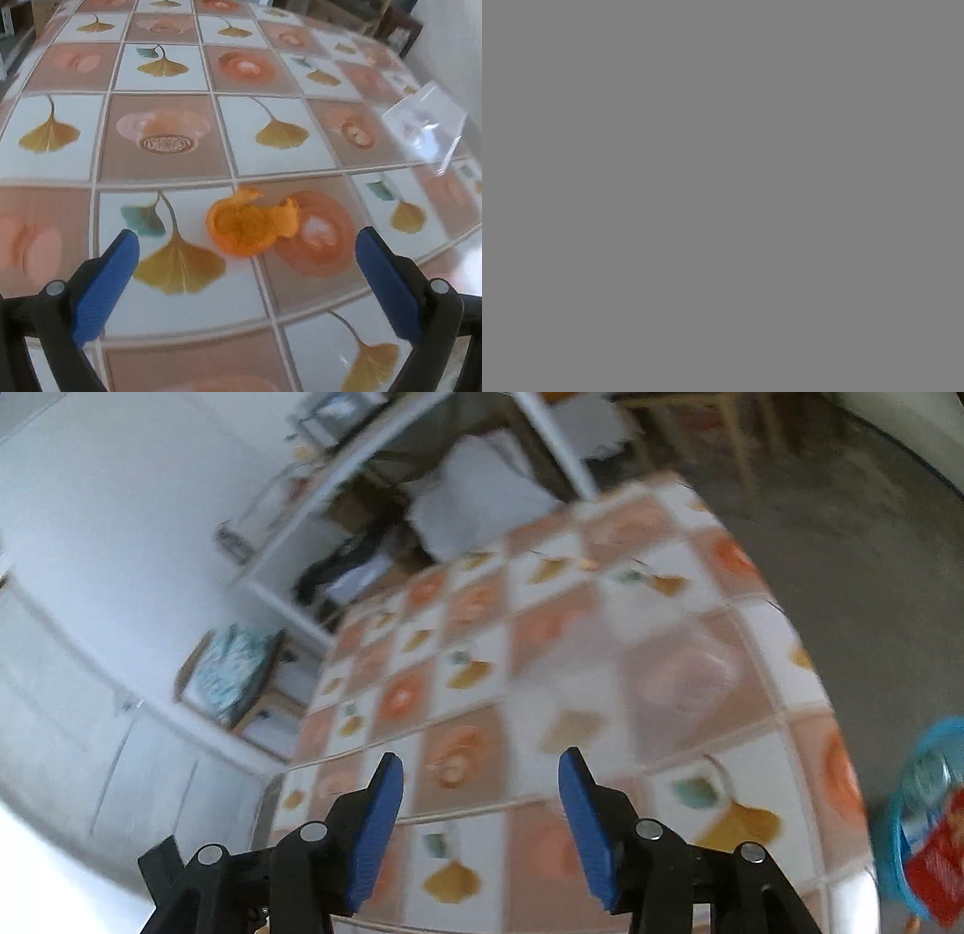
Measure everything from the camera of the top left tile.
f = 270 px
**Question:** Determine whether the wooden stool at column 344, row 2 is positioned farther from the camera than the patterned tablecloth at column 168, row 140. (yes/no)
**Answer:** yes

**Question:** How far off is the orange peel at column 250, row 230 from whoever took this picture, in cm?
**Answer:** approx. 15.5 centimetres

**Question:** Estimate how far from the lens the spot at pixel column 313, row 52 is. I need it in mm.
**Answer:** approx. 341 millimetres

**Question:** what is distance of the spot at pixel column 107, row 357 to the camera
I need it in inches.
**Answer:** approx. 4.4 inches

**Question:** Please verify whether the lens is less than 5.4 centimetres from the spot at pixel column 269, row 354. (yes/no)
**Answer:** no

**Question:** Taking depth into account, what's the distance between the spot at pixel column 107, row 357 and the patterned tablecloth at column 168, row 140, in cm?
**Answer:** approx. 15.5 centimetres

